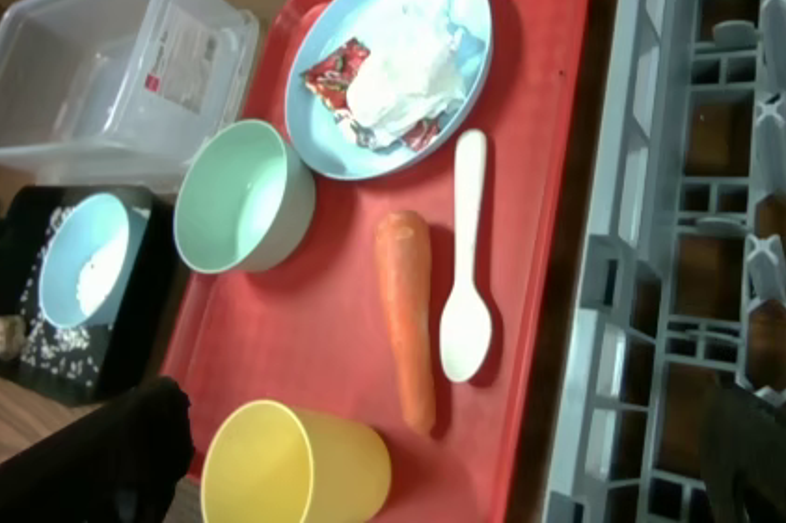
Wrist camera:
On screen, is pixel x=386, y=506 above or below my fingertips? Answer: below
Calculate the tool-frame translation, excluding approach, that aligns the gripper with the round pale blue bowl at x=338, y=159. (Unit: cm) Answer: left: 7.9 cm, down: 9.9 cm
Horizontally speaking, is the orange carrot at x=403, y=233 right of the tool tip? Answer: no
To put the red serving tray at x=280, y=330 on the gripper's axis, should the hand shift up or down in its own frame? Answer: down
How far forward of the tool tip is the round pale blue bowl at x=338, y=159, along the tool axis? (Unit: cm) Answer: 34.9 cm
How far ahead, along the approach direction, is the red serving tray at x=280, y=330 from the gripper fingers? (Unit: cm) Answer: 27.9 cm
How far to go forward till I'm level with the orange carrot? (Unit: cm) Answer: 24.9 cm
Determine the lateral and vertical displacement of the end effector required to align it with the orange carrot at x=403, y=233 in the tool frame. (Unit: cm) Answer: left: 2.4 cm, down: 10.6 cm
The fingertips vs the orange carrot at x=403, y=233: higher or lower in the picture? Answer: lower
